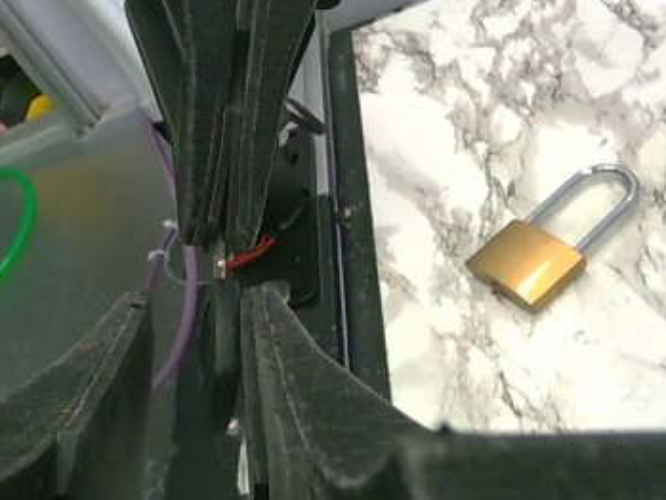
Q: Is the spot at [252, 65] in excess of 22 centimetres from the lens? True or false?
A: False.
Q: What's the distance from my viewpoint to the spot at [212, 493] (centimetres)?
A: It's 47.2 centimetres away.
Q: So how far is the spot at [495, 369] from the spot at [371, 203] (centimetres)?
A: Just about 18.0 centimetres.
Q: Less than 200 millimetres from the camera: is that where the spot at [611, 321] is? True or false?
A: False.
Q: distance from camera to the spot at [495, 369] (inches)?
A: The depth is 18.0 inches.
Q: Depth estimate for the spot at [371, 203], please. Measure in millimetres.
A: Roughly 587 millimetres from the viewpoint.
